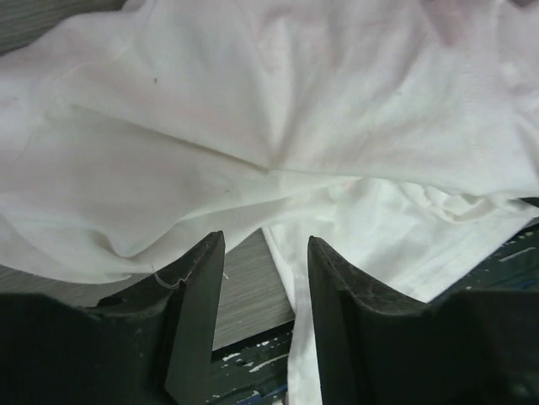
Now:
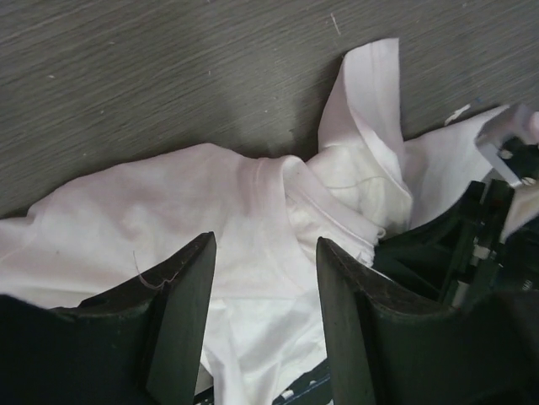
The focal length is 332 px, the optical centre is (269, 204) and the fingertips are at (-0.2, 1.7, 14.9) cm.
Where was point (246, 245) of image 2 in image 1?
[438, 93]
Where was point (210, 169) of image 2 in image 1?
out of view
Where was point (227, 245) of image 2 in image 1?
[410, 91]
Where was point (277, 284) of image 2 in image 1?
[466, 164]
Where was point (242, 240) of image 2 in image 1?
[435, 86]
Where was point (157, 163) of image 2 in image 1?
out of view
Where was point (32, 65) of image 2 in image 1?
out of view
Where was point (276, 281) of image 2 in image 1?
[466, 158]
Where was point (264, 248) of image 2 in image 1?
[462, 103]
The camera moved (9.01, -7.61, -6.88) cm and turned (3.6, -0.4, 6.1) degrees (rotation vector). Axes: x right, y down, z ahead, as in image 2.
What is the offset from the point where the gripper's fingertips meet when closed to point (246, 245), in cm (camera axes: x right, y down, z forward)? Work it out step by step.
Match in image 1: (438, 93)
Lens distortion: small
Corrected for the turn = (438, 93) rotated by (-3.6, 0.4, -6.1) degrees = (426, 98)
Shift in x = 426 − 246 = 180 px
Pixels from centre = 426 − 269 = 157 px
Depth = (focal length × move right − pixels from centre × move ahead) / shift = (332 × 9.01 − 157 × (-6.88)) / 180 = (2991.32 − (-1080.16)) / 180 = 4071.48 / 180 = 22.6 cm
Right of the camera = (x − centre x) × depth / focal length = (246 − 269) × 22.6 / 332 = -1.6 cm
Down from the camera = (y − centre y) × depth / focal length = (245 − 204) × 22.6 / 332 = 2.8 cm
From the fingertips = (right, down, depth) − fingertips = (-1.6, 2.8, 22.6) − (-0.2, 1.7, 14.9) = (-1.4, 1.1, 7.7) cm
Would closing now pinch that exact spot? no
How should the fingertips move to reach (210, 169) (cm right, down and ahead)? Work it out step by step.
Match in image 1: out of view, so can't triangulate
Estimated depth ≈ 23.4 cm
Right of the camera = (x − centre x) × depth / focal length = (210 − 269) × 23.4 / 332 = -4.2 cm
Down from the camera = (y − centre y) × depth / focal length = (169 − 204) × 23.4 / 332 = -2.5 cm
From the fingertips = (right, down, depth) − fingertips = (-4.2, -2.5, 23.4) − (-0.2, 1.7, 14.9) = (-4.0, -4.2, 8.5) cm
Would closing now pinch that exact spot? no
